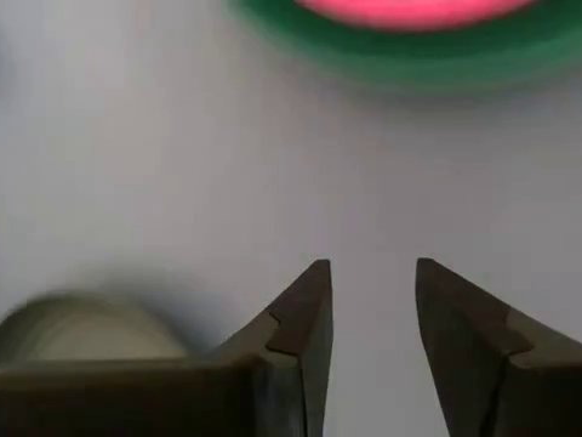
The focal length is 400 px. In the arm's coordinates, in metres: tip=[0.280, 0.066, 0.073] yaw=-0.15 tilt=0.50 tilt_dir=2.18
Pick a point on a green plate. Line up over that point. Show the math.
Green plate: pixel (458, 49)
Going straight down, the gripper lands at: (419, 261)
Gap right in the picture ≈ 0.020 m
Gap up in the picture ≈ 0.078 m
Picture right, in the arm's axes = (cos(yaw), sin(yaw)) = (cos(-0.15), sin(-0.15)) = (0.989, -0.149)
Picture up, in the arm's axes = (-sin(yaw), cos(yaw)) = (0.149, 0.989)
Move = gap right × picture right + gap up × picture up = 0.020 × (0.989, -0.149) + 0.078 × (0.149, 0.989) = (0.031, 0.074) m
Target = tip + move = (0.280, 0.066) + (0.031, 0.074) = (0.311, 0.140) m
Length of the move = √(0.031² + 0.074²) = 0.080 m
Lined up before the move (within 0.02 m)? 0.080 ≥ 0.02, so no
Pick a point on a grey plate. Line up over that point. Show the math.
Grey plate: pixel (70, 322)
Going straight down, the gripper lands at: (419, 261)
Gap right in the picture ≈ -0.186 m
Gap up in the picture ≈ -0.039 m
Picture right, in the arm's axes = (cos(yaw), sin(yaw)) = (cos(-0.15), sin(-0.15)) = (0.989, -0.149)
Picture up, in the arm's axes = (-sin(yaw), cos(yaw)) = (0.149, 0.989)
Move = gap right × picture right + gap up × picture up = -0.186 × (0.989, -0.149) + (-0.039) × (0.149, 0.989) = (-0.190, -0.011) m
Target = tip + move = (0.280, 0.066) + (-0.190, -0.011) = (0.090, 0.055) m
Length of the move = √((-0.190)² + (-0.011)²) = 0.190 m
Lined up before the move (within 0.02 m)? 0.190 ≥ 0.02, so no
